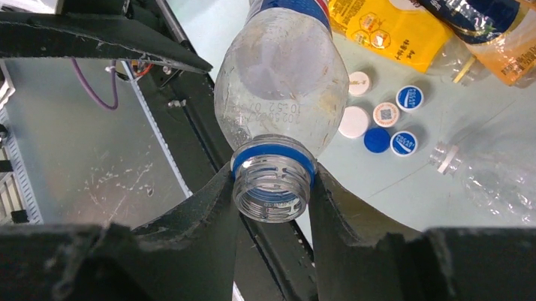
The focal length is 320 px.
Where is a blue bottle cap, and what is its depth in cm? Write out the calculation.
Pixel: (375, 137)
Opposite edges: (364, 140), (389, 140)
Span in the image = 389 - 364 = 25 px
Physical span ≈ 2.9 cm
Distance = focal length × physical span / span in the image = 320 × 2.9 / 25 = 37.1 cm
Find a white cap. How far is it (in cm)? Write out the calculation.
Pixel: (356, 118)
Opposite edges: (350, 138), (360, 107)
Span in the image = √((360 - 350)² + (138 - 107)²) = 33 px
Physical span ≈ 3.9 cm
Distance = focal length × physical span / span in the image = 320 × 3.9 / 33 = 37.8 cm
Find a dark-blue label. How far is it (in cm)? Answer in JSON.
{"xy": [477, 10], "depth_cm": 30.5}
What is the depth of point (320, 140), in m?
0.143
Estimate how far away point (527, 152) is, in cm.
32.6
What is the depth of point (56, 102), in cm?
64.3
